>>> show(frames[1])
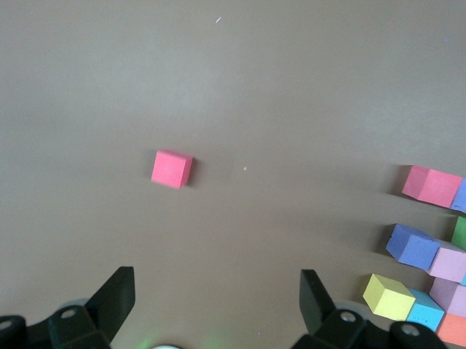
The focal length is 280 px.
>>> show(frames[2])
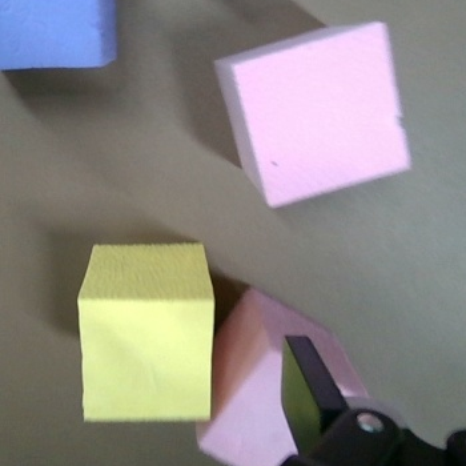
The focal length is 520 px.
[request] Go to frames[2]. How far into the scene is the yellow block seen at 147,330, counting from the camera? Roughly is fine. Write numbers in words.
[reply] Twenty-three centimetres
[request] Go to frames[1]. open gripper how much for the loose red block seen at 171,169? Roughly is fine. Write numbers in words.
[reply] Seven centimetres
